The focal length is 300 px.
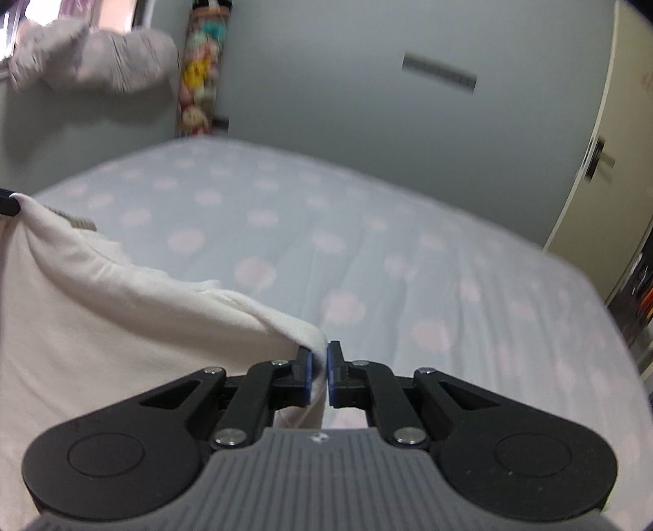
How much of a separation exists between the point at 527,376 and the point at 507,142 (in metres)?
1.444

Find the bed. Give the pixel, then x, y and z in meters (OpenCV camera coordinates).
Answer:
(409, 266), at (0.181, -0.016, 0.600)

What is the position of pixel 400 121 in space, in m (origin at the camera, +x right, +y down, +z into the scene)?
(0.447, -0.844, 1.495)

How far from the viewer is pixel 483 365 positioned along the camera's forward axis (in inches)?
16.16

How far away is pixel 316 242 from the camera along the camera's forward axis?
59.6 cm

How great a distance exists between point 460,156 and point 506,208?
391 millimetres

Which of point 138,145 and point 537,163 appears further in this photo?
point 138,145

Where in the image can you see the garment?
(123,319)

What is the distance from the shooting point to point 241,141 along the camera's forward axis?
1.885 m

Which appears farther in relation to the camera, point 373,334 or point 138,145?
point 138,145

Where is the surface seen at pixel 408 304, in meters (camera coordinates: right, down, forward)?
(0.151, 0.051, 0.501)

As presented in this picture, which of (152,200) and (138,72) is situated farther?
(138,72)

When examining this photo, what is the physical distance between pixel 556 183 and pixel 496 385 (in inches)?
60.78

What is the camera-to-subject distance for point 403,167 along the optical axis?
159.4 cm

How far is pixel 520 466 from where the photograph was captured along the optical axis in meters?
0.040

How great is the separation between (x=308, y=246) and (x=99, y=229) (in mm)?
428

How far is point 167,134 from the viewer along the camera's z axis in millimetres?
1761

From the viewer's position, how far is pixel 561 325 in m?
0.545

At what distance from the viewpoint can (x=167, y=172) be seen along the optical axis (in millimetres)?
755
